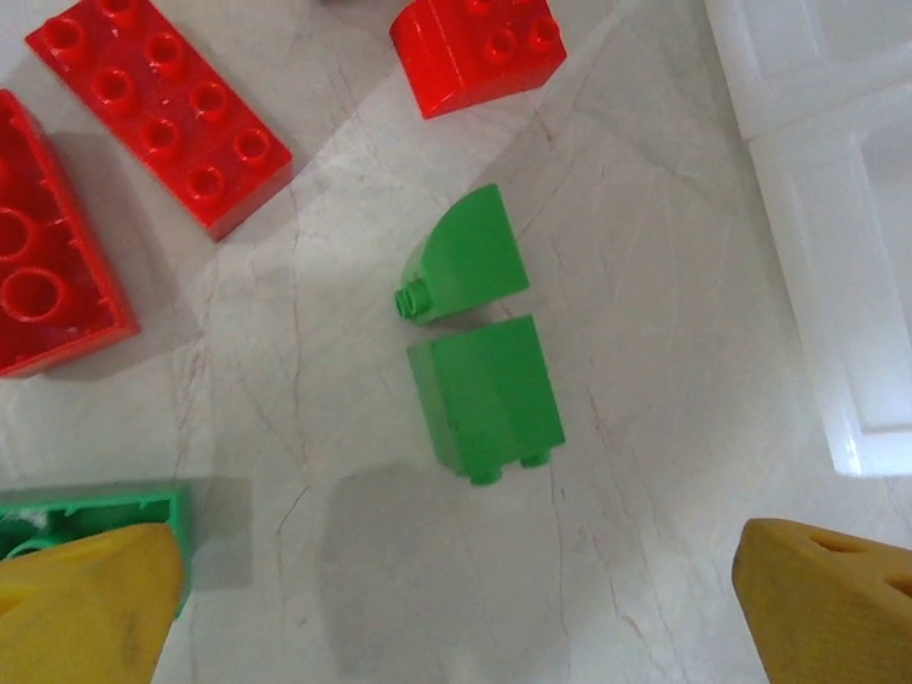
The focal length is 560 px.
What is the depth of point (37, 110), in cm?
15.6
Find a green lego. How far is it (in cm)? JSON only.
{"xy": [39, 520], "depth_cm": 13.7}
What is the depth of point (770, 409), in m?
0.22
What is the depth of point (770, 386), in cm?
21.7
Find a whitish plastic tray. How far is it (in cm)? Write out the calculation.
Location: (834, 171)
Opposite edges: (831, 111), (831, 451)
Size in pixels = 451 − 111 = 340 px
Physical size ≈ 11.1 cm
Distance from the camera = focal length × physical size / size in pixels = 560 × 11.1 / 340 = 18.3 cm
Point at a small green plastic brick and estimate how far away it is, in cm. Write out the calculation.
Location: (466, 264)
Opposite edges: (439, 223), (468, 309)
Size in pixels = √((468 − 439)² + (309 − 223)²) = 91 px
Physical size ≈ 2.5 cm
Distance from the camera = focal length × physical size / size in pixels = 560 × 2.5 / 91 = 15.4 cm
